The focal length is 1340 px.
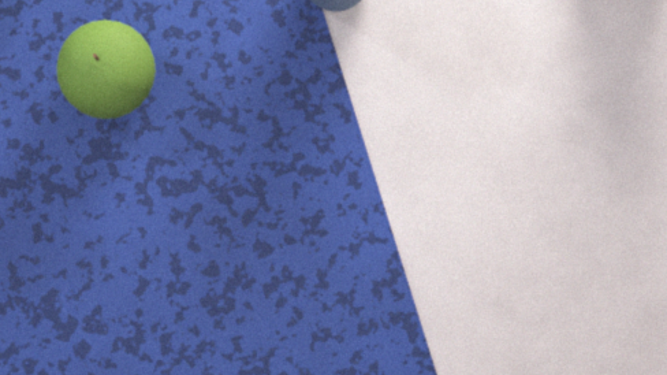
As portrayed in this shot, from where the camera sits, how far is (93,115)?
894mm

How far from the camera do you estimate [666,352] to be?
905mm

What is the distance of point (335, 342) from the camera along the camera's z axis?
35.63 inches

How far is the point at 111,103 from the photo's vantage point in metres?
0.88
